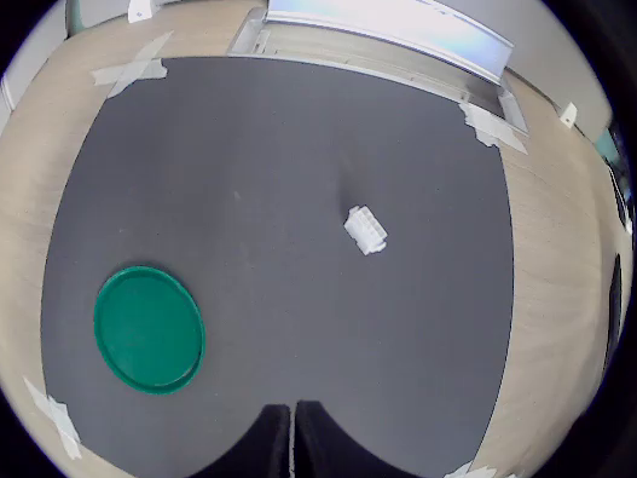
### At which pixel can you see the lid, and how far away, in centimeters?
(149,328), 19 centimetres

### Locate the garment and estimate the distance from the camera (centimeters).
I don't see the garment anywhere in the frame.

